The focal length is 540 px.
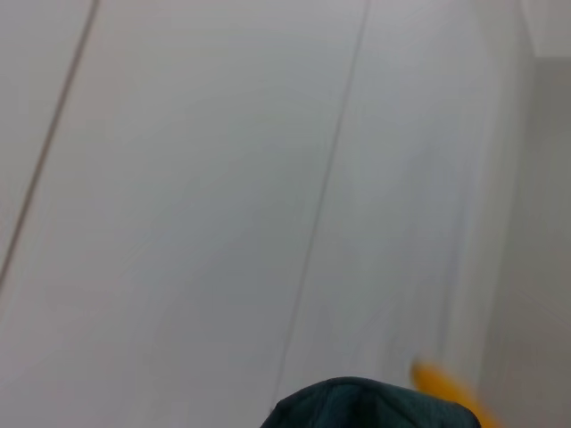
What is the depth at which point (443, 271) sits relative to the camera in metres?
1.14

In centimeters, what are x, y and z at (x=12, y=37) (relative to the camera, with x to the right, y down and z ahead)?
(-16.8, -11.3, 34.6)

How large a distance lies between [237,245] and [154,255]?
11.3 centimetres

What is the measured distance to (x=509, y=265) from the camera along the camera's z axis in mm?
1613

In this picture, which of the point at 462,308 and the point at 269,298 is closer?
the point at 269,298

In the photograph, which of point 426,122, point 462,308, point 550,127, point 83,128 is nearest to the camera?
point 83,128

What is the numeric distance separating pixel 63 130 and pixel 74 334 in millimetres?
150

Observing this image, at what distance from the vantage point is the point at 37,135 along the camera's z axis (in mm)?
366

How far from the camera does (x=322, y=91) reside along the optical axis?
2.174ft

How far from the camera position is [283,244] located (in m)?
0.62

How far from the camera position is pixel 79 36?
38.5cm

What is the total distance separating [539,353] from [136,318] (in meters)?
1.39

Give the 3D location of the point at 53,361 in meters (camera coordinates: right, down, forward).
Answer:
(-0.162, 0.104, 0.393)

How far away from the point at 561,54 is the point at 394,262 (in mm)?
1198

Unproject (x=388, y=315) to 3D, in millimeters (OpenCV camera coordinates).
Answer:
(182, 166, 912)

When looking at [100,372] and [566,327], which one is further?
[566,327]

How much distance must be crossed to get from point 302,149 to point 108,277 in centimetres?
29.6

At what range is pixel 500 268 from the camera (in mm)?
1619

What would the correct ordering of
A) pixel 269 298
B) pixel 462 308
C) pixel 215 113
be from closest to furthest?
pixel 215 113 → pixel 269 298 → pixel 462 308

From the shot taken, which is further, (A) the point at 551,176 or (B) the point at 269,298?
(A) the point at 551,176

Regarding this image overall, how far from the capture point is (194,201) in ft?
1.63

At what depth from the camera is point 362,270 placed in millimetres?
809

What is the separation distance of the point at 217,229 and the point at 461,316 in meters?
0.94
